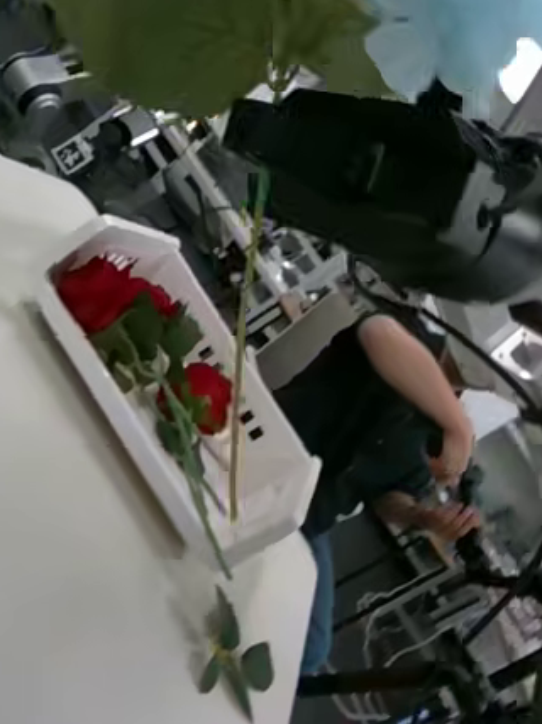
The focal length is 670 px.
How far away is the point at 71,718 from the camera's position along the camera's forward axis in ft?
1.353

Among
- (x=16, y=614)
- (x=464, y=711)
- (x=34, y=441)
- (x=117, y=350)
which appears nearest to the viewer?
(x=16, y=614)

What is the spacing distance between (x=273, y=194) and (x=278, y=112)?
3.6 cm

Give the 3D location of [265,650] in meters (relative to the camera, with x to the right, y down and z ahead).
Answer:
(-0.006, 0.286, 0.669)

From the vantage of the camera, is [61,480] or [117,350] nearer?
[61,480]

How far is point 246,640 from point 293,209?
53.7 centimetres

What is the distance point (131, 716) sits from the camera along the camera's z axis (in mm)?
464

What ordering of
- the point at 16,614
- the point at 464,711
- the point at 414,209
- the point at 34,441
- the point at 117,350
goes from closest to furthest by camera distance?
the point at 414,209, the point at 16,614, the point at 34,441, the point at 117,350, the point at 464,711

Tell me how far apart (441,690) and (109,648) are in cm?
93.8

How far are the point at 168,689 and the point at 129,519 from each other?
0.151 meters

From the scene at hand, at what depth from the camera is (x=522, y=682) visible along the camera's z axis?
1.159m

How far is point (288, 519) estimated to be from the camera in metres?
0.662

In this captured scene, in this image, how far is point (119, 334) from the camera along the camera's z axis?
0.689 m

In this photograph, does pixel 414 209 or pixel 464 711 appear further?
pixel 464 711

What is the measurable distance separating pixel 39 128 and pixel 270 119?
202.7 centimetres

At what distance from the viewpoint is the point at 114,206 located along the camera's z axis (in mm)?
3896

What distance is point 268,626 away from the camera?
0.758 meters

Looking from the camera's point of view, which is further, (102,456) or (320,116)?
(102,456)

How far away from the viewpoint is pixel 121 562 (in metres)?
0.561

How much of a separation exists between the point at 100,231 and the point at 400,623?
3.995 m

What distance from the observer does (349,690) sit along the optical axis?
1.405 m

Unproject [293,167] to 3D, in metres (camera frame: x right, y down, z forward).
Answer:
(0.009, -0.077, 0.260)

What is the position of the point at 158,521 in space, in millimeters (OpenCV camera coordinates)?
(-112, 158, 662)
